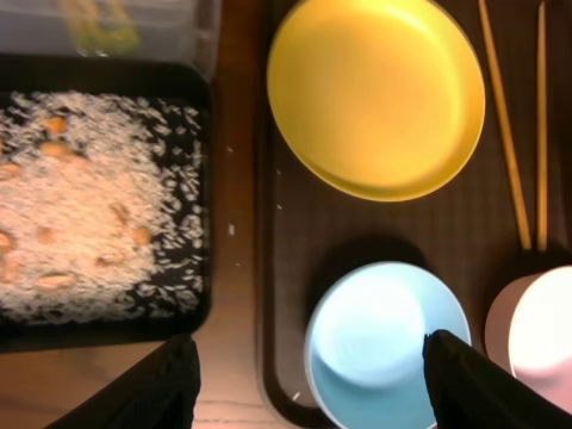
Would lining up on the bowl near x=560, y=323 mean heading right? yes
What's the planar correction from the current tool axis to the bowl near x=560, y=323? Go 8.7 inches to the right and 6.3 inches down.
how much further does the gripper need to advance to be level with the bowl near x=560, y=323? About 7.4 inches, forward only.
